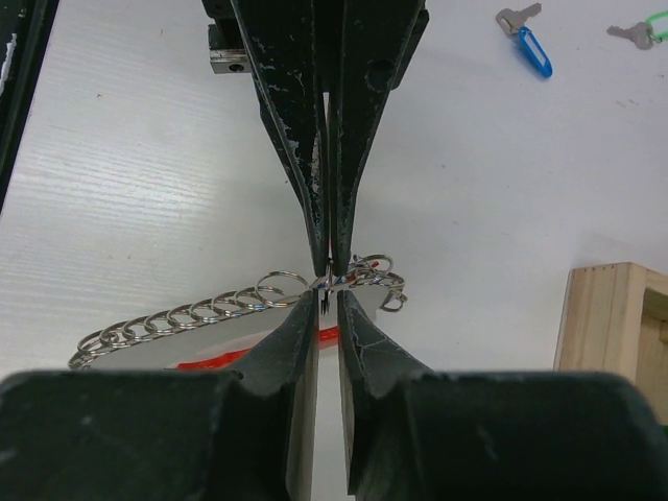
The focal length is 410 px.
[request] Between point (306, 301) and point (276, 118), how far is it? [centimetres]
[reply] 6cm
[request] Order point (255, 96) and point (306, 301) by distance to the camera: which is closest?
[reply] Point (306, 301)
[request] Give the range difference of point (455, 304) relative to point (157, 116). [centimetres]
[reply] 4cm
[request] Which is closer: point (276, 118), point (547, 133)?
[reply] Point (276, 118)
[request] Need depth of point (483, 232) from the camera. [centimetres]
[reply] 30cm
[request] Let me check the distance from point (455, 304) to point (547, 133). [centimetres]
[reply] 17cm
